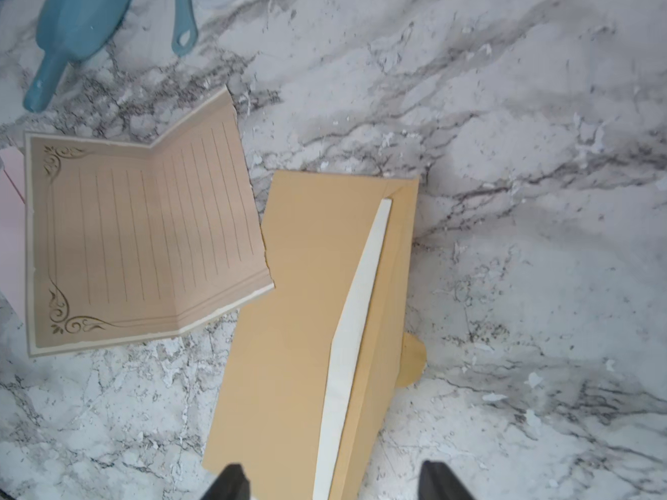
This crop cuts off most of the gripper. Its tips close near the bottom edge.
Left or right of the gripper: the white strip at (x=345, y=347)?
right
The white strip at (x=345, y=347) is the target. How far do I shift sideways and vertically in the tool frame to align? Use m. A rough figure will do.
0.01 meters right, 0.04 meters down
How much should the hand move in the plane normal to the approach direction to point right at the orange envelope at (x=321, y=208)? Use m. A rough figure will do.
0.01 meters left, 0.03 meters up
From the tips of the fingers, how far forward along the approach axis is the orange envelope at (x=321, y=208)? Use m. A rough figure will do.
0.18 meters
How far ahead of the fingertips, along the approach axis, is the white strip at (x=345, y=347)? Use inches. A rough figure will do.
5 inches
